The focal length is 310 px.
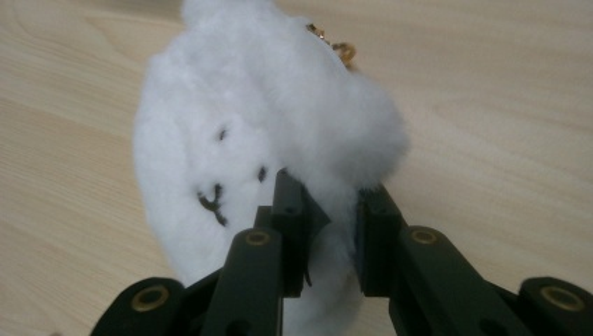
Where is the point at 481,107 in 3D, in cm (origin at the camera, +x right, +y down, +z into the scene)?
(9.4, -3.1, 15.3)

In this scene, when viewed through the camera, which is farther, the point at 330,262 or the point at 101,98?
the point at 101,98

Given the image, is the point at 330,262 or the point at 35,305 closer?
the point at 330,262

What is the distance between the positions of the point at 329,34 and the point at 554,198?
0.14 m

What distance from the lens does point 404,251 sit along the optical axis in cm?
6.8

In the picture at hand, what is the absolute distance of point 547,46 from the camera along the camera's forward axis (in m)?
0.15

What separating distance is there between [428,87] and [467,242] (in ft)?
0.27

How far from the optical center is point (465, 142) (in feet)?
0.51

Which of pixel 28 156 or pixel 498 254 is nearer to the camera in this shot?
pixel 498 254

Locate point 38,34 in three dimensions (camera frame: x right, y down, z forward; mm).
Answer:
(-181, -94, 212)

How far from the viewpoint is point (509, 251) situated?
149 mm

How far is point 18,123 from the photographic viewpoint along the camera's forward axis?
0.21 metres

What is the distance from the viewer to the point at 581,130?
0.476 ft

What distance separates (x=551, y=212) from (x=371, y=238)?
0.414ft

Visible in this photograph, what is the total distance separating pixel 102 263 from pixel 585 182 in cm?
27.1

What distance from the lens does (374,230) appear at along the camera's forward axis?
7.6 centimetres

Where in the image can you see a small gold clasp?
(337, 48)

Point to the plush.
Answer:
(266,140)

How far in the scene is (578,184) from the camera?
0.475ft
